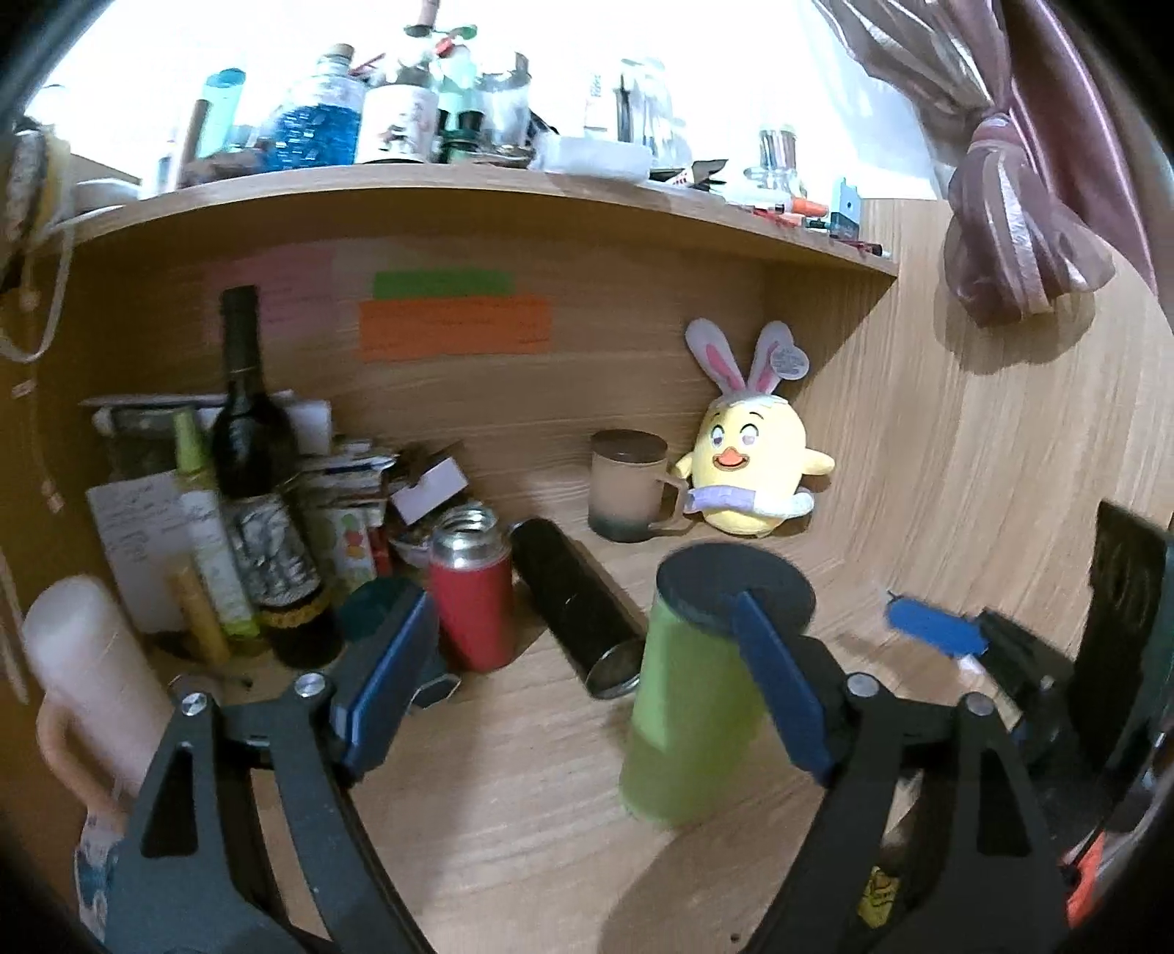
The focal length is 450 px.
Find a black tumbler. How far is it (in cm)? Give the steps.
Location: (577, 604)
Edge pixels: (547, 624), (607, 587)
Apparent size = sqrt((607 - 547)^2 + (624 - 587)^2) = 70 px
Real size: about 5.8 cm
Distance = focal length * real size / apparent size = 450 * 5.8 / 70 = 37.3 cm
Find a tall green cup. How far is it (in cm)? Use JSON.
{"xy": [698, 710], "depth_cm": 15.6}
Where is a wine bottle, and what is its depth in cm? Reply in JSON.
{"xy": [254, 448], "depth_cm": 23.7}
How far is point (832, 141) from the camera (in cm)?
41.4
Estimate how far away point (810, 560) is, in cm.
50.7
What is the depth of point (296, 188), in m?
0.167
